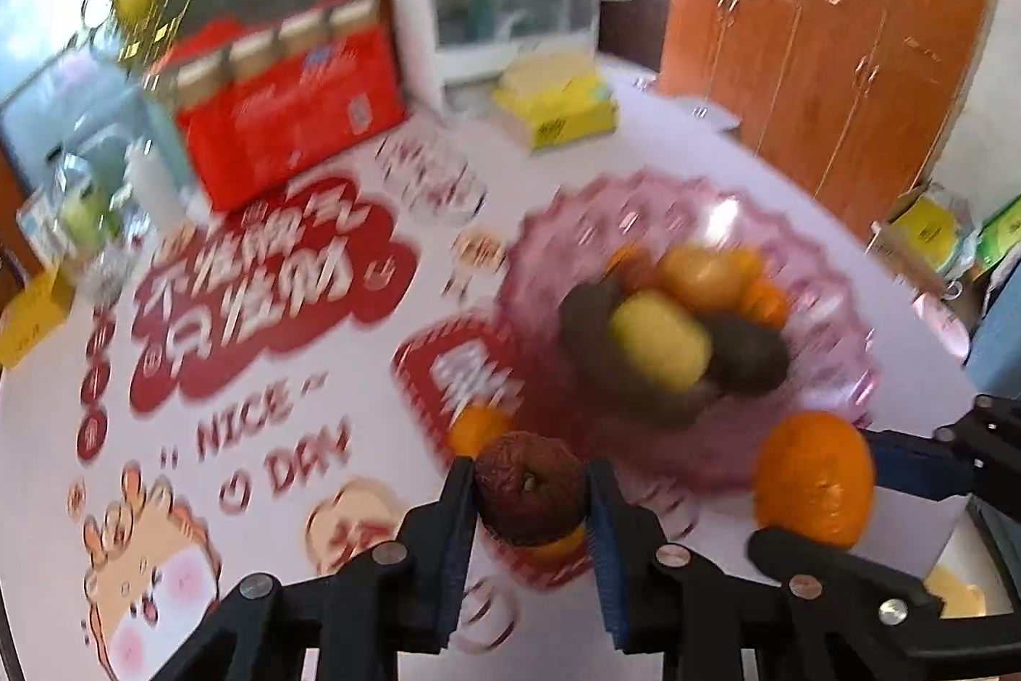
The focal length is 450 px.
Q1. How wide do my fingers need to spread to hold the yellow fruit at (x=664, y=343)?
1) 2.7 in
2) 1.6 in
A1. 1

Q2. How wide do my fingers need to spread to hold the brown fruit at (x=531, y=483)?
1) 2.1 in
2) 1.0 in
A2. 2

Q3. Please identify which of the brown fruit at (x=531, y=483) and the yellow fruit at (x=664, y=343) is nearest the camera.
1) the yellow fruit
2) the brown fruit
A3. 2

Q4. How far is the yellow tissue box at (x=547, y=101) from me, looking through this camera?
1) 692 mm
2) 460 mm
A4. 2

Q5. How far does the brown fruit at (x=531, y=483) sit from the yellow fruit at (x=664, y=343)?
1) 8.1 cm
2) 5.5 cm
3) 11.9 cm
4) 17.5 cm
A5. 4

